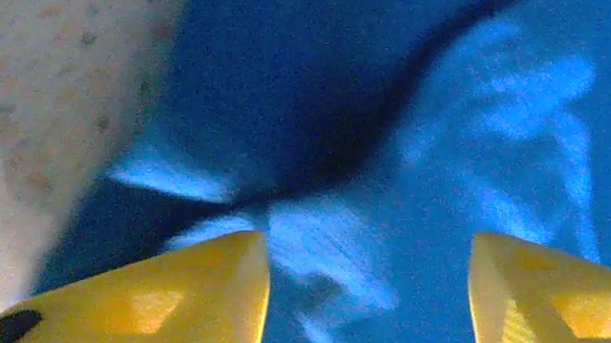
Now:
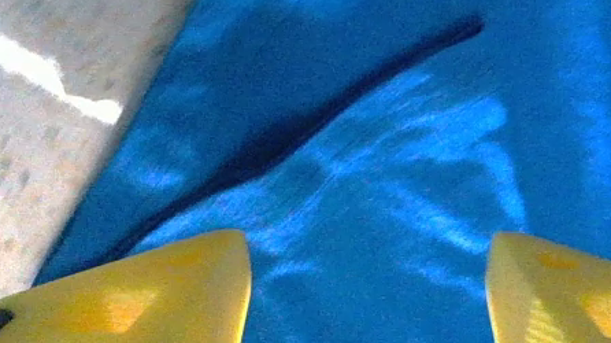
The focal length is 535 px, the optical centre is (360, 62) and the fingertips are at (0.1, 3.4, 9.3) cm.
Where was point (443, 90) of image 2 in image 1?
[527, 46]
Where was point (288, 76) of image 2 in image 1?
[349, 26]
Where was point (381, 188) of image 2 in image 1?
[444, 170]
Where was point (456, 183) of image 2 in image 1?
[526, 162]
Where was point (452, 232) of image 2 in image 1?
[513, 222]
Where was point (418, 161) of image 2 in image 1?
[488, 135]
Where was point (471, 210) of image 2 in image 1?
[536, 195]
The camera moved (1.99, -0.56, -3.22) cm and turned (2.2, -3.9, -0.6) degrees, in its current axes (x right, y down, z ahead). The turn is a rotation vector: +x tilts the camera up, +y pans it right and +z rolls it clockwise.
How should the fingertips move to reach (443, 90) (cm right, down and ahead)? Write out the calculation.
Same point in image 1: (527, 46)
Lens distortion: small
Corrected for the turn = (527, 46) rotated by (-2.2, 3.9, 0.6) degrees = (568, 68)
Shift in x = 568 - 443 = 125 px
Pixels from centre = 568 - 360 = 208 px
Depth = (focal length * move right - pixels from centre * move ahead) / shift = (535 * 1.99 - 208 * (-3.22)) / 125 = (1064.65 - (-669.76)) / 125 = 1734.41 / 125 = 13.9 cm
Right of the camera = (x - centre x) * depth / focal length = (443 - 360) * 13.9 / 535 = 2.2 cm
Down from the camera = (y - centre y) * depth / focal length = (90 - 62) * 13.9 / 535 = 0.7 cm
Offset = (right, down, depth) - fingertips = (2.2, 0.7, 13.9) - (0.1, 3.4, 9.3) = (2.1, -2.7, 4.6) cm
Between the fingers? no
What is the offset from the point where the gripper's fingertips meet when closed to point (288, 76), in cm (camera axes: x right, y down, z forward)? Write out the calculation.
Same point in image 1: (349, 26)
Lens distortion: small
Corrected for the turn = (349, 26) rotated by (-2.2, 3.9, 0.6) degrees = (386, 47)
Shift in x = 386 - 288 = 98 px
Pixels from centre = 386 - 360 = 26 px
Depth = (focal length * move right - pixels from centre * move ahead) / shift = (535 * 1.99 - 26 * (-3.22)) / 98 = (1064.65 - (-83.72)) / 98 = 1148.37 / 98 = 11.7 cm
Right of the camera = (x - centre x) * depth / focal length = (288 - 360) * 11.7 / 535 = -1.6 cm
Down from the camera = (y - centre y) * depth / focal length = (76 - 62) * 11.7 / 535 = 0.3 cm
Offset = (right, down, depth) - fingertips = (-1.6, 0.3, 11.7) - (0.1, 3.4, 9.3) = (-1.7, -3.1, 2.4) cm
Between the fingers? no
